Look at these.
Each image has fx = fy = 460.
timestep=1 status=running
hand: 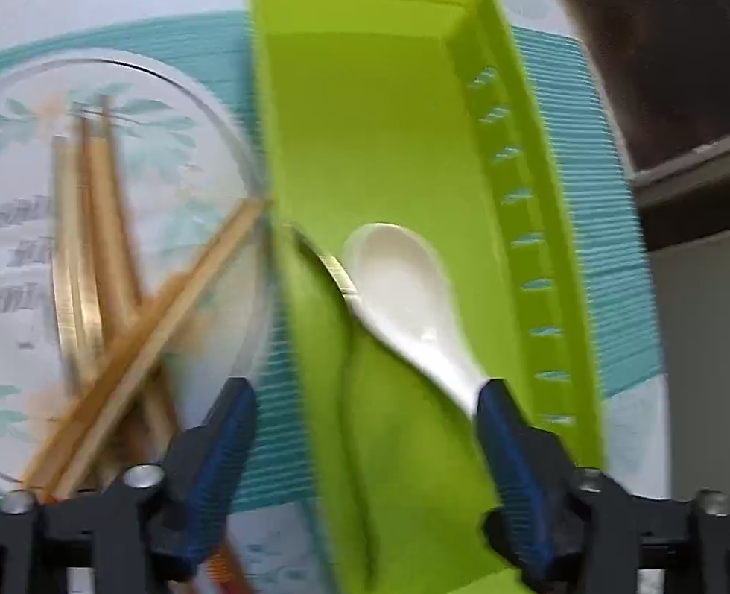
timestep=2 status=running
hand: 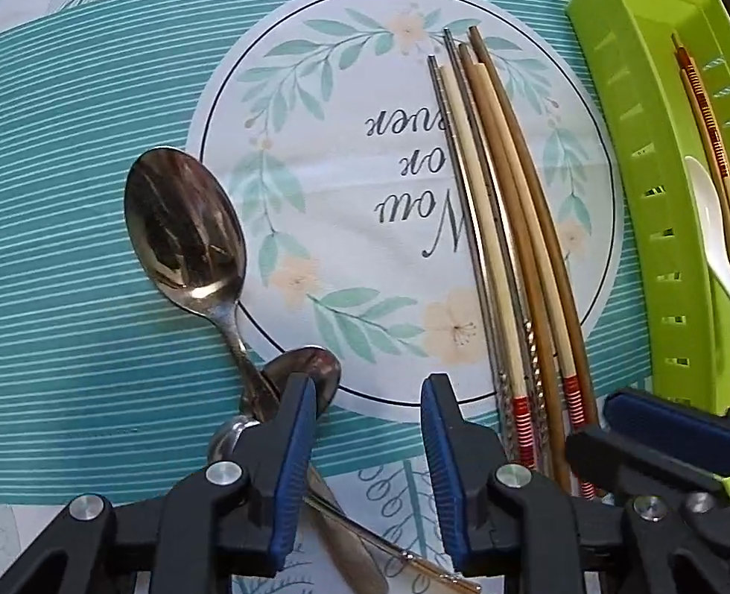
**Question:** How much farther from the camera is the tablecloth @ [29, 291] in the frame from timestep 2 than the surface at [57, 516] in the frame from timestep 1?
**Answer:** 4 inches

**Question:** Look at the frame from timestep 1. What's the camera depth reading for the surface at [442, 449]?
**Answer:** roughly 8 inches

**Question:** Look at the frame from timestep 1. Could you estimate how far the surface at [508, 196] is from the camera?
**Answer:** roughly 8 inches

